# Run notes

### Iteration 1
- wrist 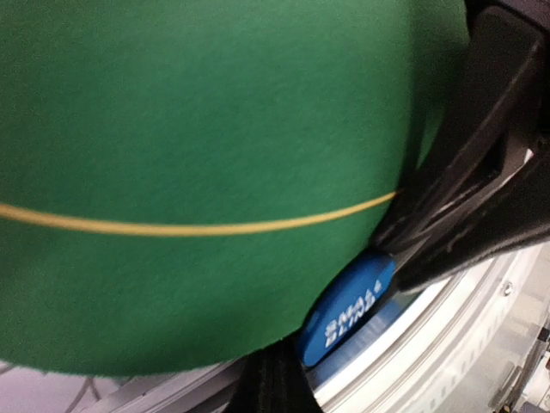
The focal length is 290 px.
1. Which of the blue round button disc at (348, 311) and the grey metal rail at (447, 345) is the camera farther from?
The grey metal rail, by depth.
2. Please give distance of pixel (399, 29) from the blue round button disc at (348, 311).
They're about 8.7 centimetres apart.
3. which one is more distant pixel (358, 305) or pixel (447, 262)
The farther one is pixel (358, 305).

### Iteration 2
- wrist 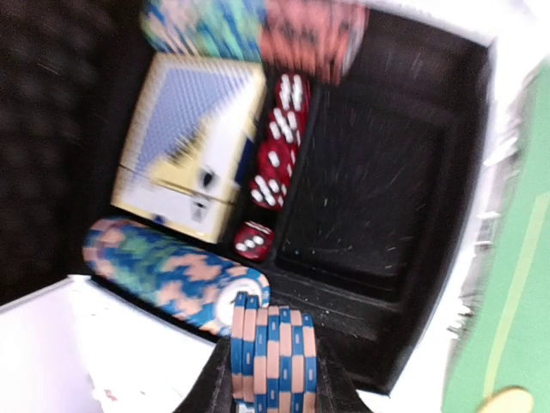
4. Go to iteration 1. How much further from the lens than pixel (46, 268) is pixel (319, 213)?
2.5 centimetres, approximately.
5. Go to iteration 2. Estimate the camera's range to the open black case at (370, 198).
The camera is 14.9 centimetres from the open black case at (370, 198).

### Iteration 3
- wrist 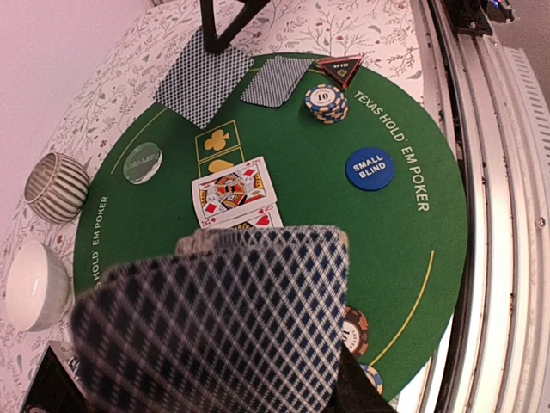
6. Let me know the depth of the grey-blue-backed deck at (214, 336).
About 4.7 centimetres.

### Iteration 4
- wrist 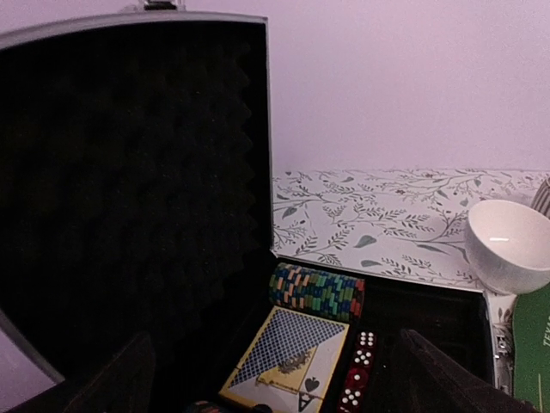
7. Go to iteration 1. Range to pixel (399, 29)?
7.1 centimetres from the camera.
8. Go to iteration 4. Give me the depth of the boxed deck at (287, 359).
The depth is 18.4 centimetres.
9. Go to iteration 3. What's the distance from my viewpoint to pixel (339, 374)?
The depth is 6.8 centimetres.
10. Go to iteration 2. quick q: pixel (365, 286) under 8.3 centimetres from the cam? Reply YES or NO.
NO
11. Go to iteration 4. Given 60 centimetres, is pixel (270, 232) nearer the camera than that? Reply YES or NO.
YES
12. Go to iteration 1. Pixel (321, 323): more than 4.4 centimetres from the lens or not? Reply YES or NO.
YES
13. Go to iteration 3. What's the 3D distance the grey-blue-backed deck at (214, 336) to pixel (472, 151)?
About 30.8 centimetres.
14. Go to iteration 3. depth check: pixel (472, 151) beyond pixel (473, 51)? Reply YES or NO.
NO
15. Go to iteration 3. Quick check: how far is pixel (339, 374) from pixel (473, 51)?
The distance is about 43.6 centimetres.
